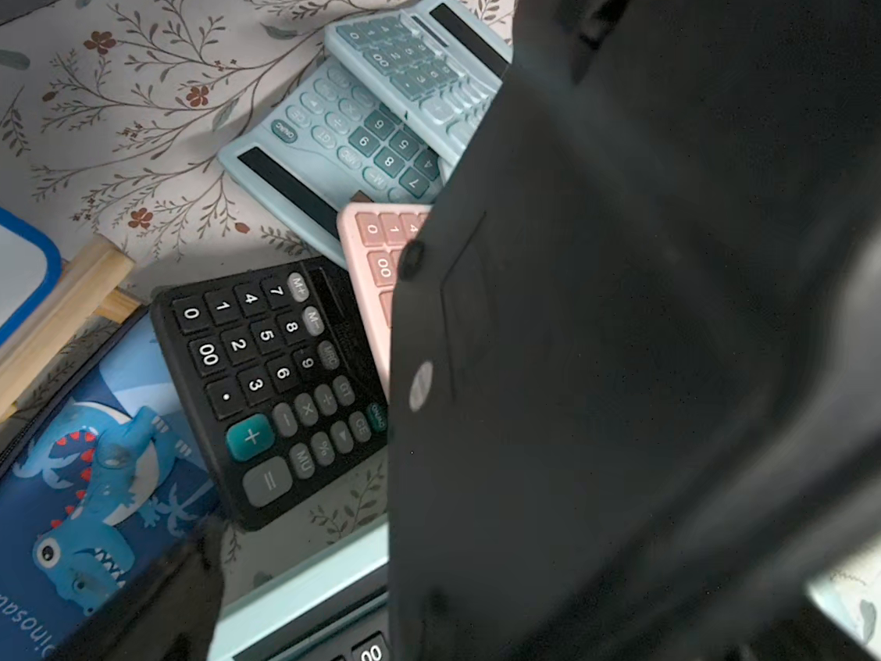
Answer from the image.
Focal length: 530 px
Input: In a top-to-bottom list of what's in the photo, would the black calculator near <264, 346> be placed after the light blue calculator near <430, 59>?
1) yes
2) no
Output: 1) yes
Input: Pushing it toward the image centre, which direction does the black calculator near <264, 346> go: right or left?
1) right
2) left
Output: 1) right
Input: From the camera's view, would pushing the light blue calculator near <430, 59> on its right side make it slide toward the black calculator near <264, 346>?
1) no
2) yes
Output: 2) yes
Input: Is the pixel column number of the glossy blue dinosaur pencil case near <98, 489> higher than that of the image's centre column?
1) no
2) yes
Output: 1) no
